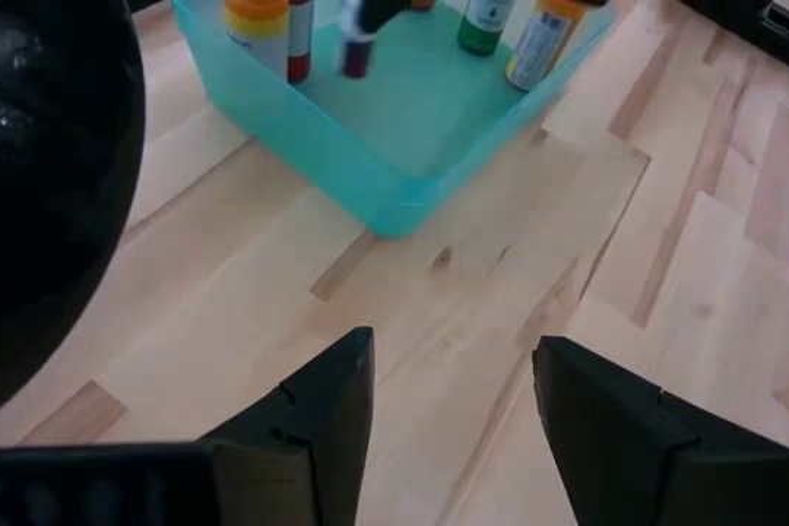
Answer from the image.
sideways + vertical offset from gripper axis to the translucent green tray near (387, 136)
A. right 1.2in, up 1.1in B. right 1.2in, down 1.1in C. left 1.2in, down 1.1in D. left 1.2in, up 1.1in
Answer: D
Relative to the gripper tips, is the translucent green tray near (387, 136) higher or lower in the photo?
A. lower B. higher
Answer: B
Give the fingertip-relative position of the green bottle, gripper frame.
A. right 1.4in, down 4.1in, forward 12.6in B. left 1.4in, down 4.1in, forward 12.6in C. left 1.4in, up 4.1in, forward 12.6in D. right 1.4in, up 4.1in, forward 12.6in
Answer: D
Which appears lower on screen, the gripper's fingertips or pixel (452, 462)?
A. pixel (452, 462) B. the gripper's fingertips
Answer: A
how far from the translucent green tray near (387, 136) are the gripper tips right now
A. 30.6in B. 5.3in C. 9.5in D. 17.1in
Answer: C
